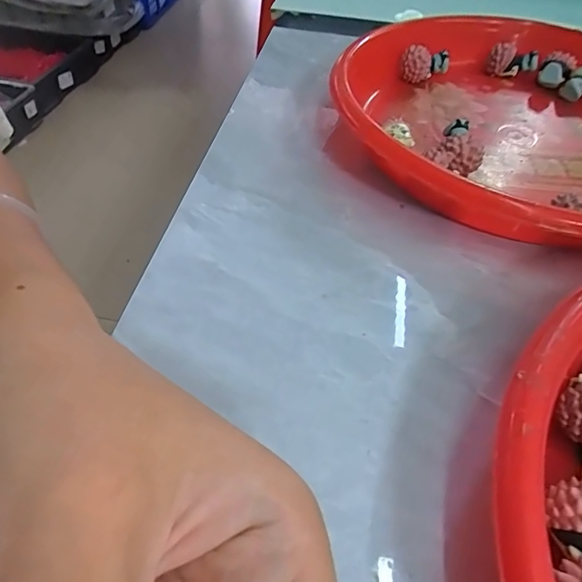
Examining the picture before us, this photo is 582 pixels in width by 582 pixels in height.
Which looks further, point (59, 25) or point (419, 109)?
point (59, 25)

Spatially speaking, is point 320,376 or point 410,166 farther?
point 410,166

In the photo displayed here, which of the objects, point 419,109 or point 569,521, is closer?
point 569,521

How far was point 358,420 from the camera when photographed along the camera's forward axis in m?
0.148

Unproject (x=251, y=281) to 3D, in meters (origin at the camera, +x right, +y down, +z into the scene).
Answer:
(-0.016, -0.004, 0.185)

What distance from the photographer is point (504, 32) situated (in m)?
0.295

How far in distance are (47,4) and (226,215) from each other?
2396mm

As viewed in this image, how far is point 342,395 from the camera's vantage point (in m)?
0.153

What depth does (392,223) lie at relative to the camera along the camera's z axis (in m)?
0.211

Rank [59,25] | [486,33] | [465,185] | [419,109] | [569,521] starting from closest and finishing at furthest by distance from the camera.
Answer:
[569,521], [465,185], [419,109], [486,33], [59,25]

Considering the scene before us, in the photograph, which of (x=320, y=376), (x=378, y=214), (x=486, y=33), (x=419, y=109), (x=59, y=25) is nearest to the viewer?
(x=320, y=376)

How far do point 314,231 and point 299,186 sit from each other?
0.033 m

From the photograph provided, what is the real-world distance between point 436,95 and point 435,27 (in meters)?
0.055

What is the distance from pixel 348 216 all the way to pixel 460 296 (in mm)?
60

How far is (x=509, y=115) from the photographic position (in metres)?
0.270

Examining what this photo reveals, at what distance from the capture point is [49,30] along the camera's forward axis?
6.768 feet

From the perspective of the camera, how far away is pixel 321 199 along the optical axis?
0.219 meters

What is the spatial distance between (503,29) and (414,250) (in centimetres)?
19.1

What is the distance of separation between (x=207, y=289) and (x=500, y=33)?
0.840 feet

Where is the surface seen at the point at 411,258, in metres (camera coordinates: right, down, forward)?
(0.050, -0.013, 0.195)

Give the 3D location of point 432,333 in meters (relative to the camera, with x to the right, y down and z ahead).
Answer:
(0.051, 0.015, 0.171)

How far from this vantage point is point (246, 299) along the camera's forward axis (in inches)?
7.02

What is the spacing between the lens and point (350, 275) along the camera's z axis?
0.187m
